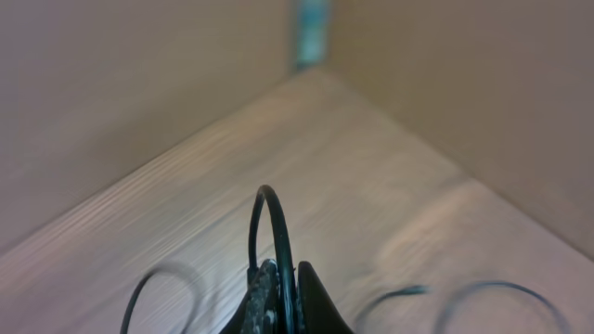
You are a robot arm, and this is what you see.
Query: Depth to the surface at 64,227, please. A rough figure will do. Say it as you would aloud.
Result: four hundred fifty-nine millimetres
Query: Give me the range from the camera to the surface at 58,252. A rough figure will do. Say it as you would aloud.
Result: four hundred thirty-nine millimetres
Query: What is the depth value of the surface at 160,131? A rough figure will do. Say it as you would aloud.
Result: five hundred two millimetres
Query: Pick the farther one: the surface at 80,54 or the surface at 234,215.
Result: the surface at 234,215
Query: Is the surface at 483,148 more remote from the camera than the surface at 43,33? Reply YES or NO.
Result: YES
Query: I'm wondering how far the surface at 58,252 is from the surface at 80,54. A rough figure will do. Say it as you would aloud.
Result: two hundred ninety-two millimetres
